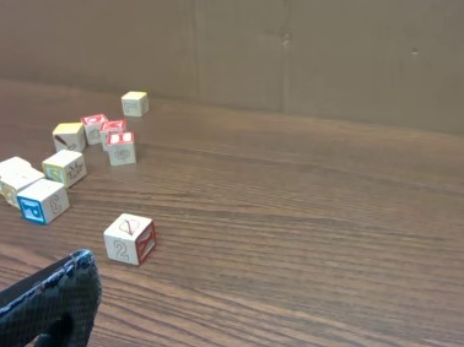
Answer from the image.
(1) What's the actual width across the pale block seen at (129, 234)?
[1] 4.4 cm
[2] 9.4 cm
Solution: 1
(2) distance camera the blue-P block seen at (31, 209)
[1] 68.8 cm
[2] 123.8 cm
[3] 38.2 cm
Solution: 3
